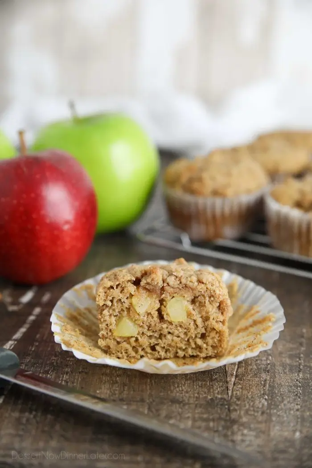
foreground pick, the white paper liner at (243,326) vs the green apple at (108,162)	white paper liner
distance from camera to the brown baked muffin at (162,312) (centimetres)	42.8
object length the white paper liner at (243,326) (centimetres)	11.6
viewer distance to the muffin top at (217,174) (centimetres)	56.9
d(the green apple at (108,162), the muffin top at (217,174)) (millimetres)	71
